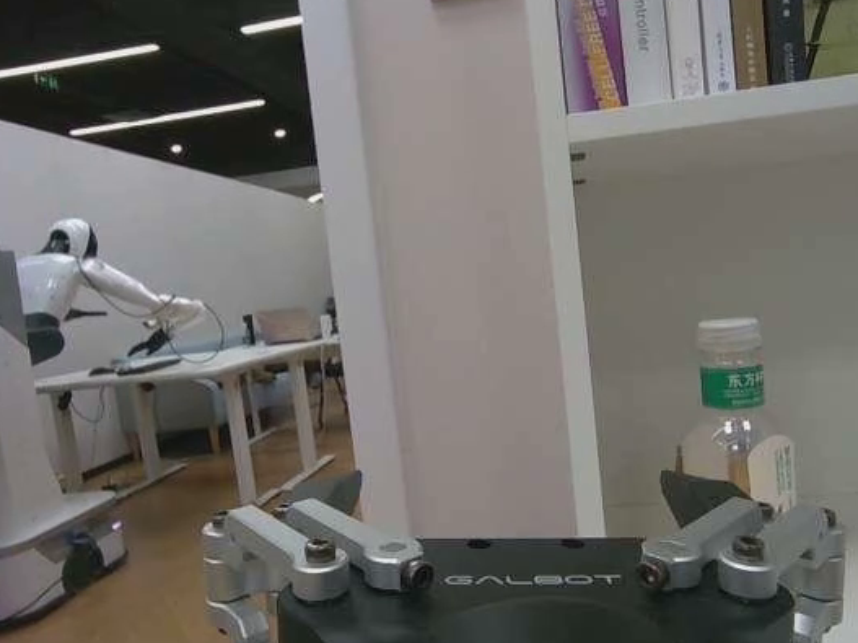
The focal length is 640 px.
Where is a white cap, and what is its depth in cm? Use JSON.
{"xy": [717, 334], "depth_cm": 42.1}
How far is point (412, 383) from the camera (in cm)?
69.8
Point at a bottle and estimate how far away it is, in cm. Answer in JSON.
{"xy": [735, 445], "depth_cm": 41.4}
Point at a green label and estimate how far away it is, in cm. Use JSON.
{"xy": [728, 388], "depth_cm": 42.0}
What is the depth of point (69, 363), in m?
3.690
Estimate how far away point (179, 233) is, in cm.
491.5
